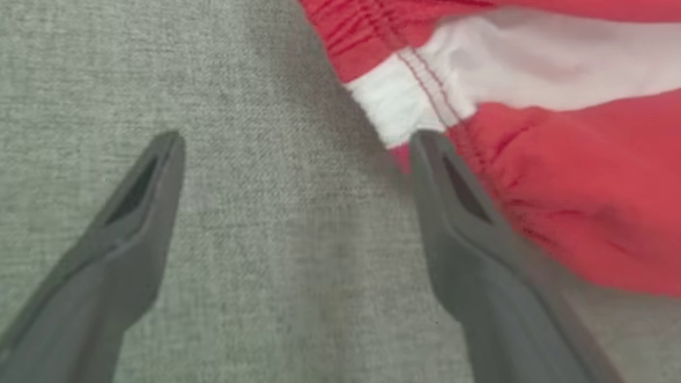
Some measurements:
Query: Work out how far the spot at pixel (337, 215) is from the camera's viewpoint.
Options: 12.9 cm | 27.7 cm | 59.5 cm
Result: 12.9 cm
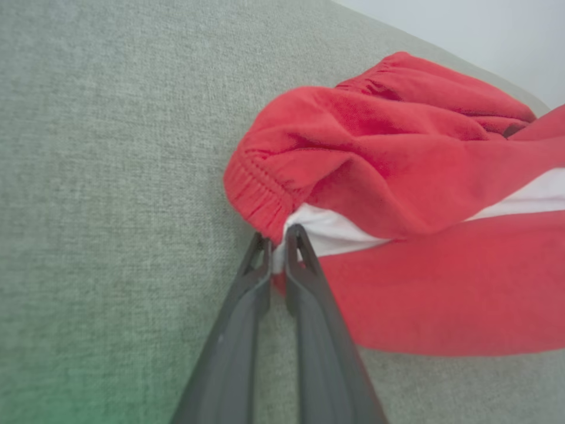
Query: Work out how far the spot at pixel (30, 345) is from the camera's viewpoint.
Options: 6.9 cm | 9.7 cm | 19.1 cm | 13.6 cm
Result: 6.9 cm
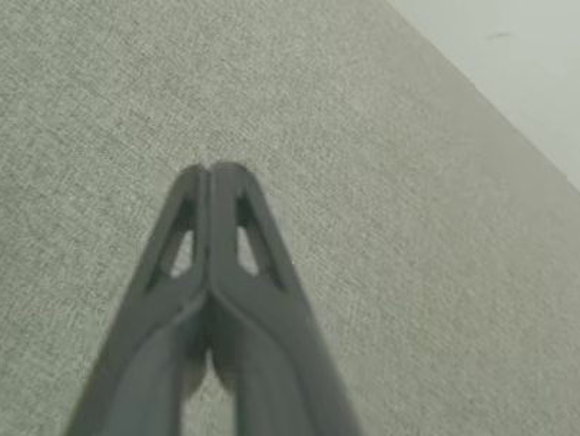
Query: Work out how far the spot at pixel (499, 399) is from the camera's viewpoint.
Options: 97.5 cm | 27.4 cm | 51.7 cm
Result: 27.4 cm
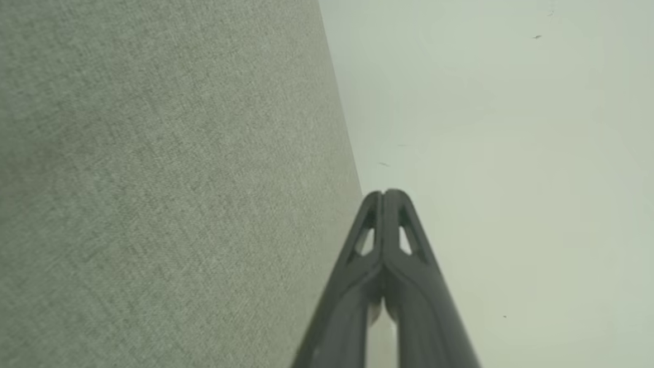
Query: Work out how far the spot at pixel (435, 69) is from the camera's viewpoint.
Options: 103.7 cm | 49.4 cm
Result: 49.4 cm
